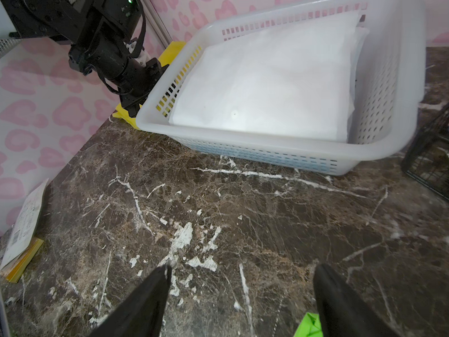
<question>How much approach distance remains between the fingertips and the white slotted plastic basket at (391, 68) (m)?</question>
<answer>About 0.165 meters, forward only.</answer>
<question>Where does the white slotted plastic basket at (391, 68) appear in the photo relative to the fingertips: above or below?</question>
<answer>The white slotted plastic basket at (391, 68) appears above the fingertips in the photo.</answer>
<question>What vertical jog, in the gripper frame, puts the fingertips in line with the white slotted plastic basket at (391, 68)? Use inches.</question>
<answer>Move 3.4 inches up.</answer>
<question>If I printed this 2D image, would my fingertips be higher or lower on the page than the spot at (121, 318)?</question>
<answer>The fingertips are higher in the 2D image.</answer>
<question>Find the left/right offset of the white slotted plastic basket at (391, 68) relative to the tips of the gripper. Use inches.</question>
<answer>6.4 inches to the right.</answer>
